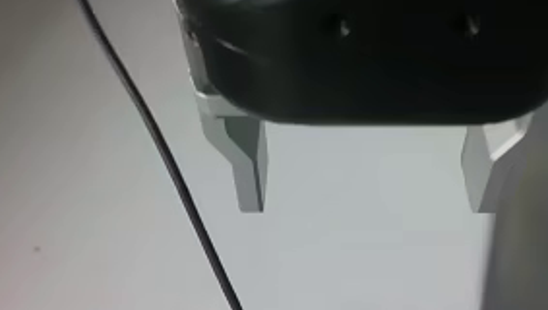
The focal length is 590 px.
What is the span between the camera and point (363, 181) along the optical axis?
17.24 inches

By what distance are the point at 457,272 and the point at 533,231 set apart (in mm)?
60

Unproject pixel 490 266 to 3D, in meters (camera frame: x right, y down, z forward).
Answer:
(0.139, 0.072, 0.367)

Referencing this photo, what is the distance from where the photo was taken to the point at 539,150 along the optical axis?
1.391ft

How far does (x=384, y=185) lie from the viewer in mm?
432

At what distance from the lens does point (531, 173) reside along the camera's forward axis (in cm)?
41.0

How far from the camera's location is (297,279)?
38.4cm

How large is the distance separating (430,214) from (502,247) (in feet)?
0.18

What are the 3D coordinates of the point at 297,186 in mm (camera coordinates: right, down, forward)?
(17, 24, 442)

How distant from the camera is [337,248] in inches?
15.60

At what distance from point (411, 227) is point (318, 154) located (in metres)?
0.10

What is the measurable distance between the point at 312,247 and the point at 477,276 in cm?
11.0

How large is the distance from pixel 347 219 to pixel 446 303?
0.298 feet

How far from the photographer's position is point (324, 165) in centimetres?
45.4

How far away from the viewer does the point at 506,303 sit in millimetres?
348

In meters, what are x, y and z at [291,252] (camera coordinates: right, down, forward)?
(0.012, 0.067, 0.401)

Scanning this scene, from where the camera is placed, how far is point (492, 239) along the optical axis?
0.38 m
